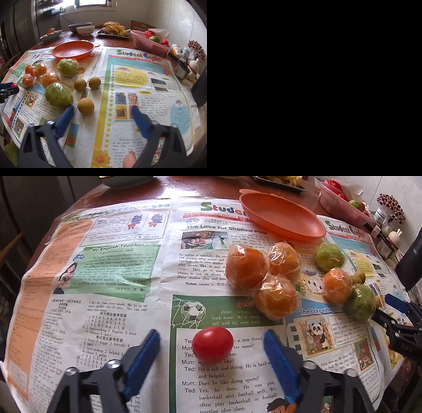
| lens-to-shallow orange plastic dish at (72,51) distance (inches) | 10 |
| nearer to lens (the surface at (90,130) / the surface at (108,84)) | surface at (90,130) |
| estimated depth of the surface at (109,111) (inches) | 5 |
| the surface at (75,134) or the surface at (121,95) in front | surface at (75,134) |
